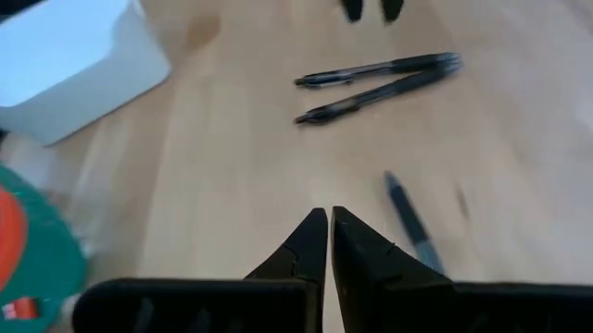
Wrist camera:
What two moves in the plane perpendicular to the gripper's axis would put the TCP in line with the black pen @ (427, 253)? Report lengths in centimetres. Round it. Right 7 cm, down 5 cm
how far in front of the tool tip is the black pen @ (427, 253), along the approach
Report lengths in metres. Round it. 0.05 m
